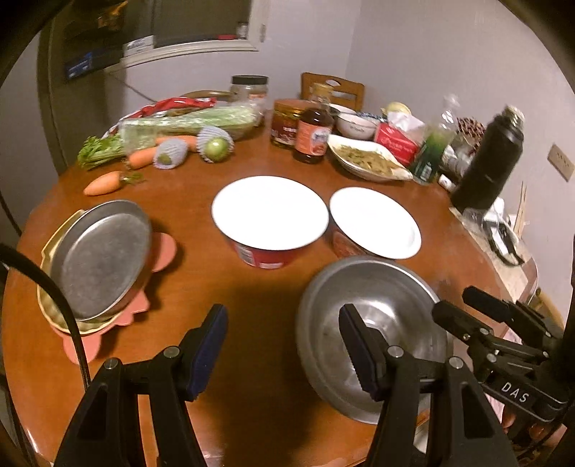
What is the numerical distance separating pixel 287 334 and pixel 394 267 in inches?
4.63

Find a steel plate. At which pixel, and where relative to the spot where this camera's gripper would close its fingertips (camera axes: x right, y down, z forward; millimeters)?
(102, 257), offset (-189, -28, 40)

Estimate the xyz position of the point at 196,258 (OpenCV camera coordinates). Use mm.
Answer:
(-95, 8, 222)

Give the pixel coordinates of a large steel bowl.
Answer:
(374, 323)

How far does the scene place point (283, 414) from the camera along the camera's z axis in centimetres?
13.8

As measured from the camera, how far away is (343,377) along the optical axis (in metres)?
0.158

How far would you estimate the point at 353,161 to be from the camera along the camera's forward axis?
0.394m

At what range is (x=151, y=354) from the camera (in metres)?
0.150

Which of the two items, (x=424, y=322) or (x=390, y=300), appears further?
(x=390, y=300)

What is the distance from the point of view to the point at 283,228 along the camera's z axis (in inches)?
7.90

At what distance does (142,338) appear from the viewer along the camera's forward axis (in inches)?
6.15

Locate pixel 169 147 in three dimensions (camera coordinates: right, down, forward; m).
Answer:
(-0.195, -0.174, 0.303)

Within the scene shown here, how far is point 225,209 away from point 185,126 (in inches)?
10.32

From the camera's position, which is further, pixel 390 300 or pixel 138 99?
pixel 138 99

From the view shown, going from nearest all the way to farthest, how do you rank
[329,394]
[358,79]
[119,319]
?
[329,394]
[119,319]
[358,79]

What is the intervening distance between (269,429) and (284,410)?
20mm

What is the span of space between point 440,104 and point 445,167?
1.458ft

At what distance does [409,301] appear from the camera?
0.191 m

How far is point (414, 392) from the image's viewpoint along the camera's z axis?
0.167 feet
